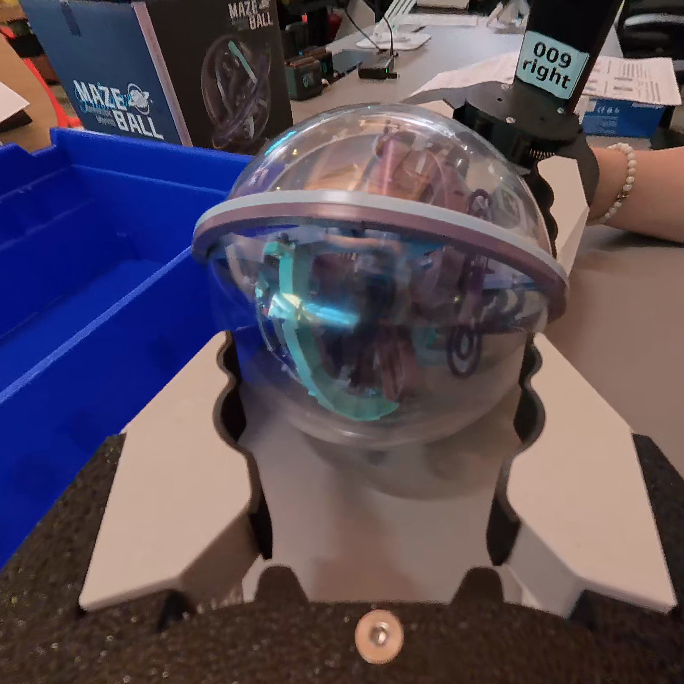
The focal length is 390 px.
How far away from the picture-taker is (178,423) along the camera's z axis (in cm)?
9.3

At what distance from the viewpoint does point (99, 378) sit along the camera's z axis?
16.6 centimetres

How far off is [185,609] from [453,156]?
0.141m

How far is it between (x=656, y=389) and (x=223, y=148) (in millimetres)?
464

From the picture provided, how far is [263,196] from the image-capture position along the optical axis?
12.2 centimetres

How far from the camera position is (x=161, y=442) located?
8.8 cm

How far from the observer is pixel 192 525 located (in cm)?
6.9

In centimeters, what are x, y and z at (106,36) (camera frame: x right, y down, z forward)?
(-20.0, -26.3, 38.5)

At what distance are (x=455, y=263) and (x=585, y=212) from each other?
0.134 metres

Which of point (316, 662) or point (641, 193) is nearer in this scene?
point (316, 662)

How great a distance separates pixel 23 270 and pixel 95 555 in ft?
1.094

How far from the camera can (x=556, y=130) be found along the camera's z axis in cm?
23.1

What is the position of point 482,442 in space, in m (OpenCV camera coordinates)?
(0.084, 0.060, 0.216)

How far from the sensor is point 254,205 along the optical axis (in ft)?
0.396

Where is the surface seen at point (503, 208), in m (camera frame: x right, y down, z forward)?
(0.055, -0.044, 0.129)

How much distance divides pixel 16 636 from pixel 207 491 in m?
0.030

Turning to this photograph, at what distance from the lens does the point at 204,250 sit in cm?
14.7

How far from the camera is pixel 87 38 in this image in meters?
0.402

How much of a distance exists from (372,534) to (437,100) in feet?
0.844
